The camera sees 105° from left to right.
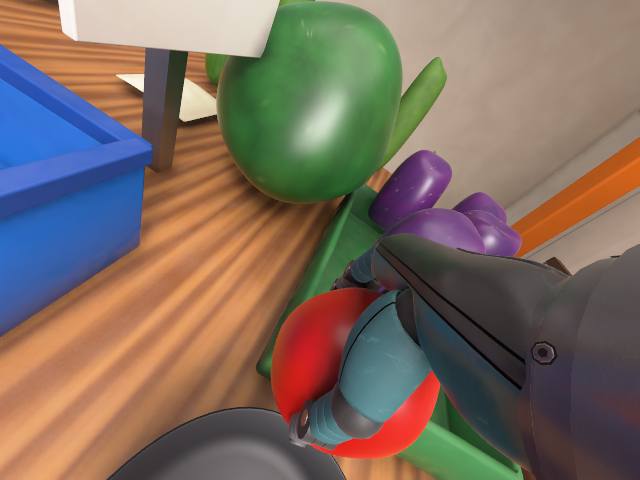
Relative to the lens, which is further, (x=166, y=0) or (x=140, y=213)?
(x=140, y=213)

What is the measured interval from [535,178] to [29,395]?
344.3cm

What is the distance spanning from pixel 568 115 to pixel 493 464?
3.040 metres

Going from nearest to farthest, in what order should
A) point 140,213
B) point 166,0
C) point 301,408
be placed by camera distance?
point 301,408 → point 166,0 → point 140,213

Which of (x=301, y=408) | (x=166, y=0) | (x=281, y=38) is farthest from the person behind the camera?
(x=281, y=38)

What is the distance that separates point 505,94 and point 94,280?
3048mm

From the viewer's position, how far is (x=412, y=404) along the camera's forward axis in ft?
0.388

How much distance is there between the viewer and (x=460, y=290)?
65 millimetres

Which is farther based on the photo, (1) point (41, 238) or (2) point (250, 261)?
(2) point (250, 261)

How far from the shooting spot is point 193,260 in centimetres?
42.5

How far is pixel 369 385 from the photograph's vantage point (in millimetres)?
85

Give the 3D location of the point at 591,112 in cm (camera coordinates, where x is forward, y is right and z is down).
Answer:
(211.1, 234.6, -110.2)

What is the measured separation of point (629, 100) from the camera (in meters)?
2.009

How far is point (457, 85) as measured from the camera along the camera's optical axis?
2263 millimetres

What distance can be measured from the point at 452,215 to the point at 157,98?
51.1 cm

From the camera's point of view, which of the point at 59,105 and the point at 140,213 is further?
the point at 140,213

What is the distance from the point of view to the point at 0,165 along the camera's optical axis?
347 millimetres

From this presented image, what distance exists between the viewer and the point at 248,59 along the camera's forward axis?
1.389 feet

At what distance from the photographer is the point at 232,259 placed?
0.466 meters

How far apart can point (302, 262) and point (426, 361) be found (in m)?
0.480

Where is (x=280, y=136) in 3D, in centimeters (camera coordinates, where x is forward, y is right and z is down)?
(42.6, -6.9, -18.0)

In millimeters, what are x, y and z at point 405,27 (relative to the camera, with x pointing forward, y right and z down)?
(2147, 751, -1867)

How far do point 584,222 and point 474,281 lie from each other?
2.697 meters
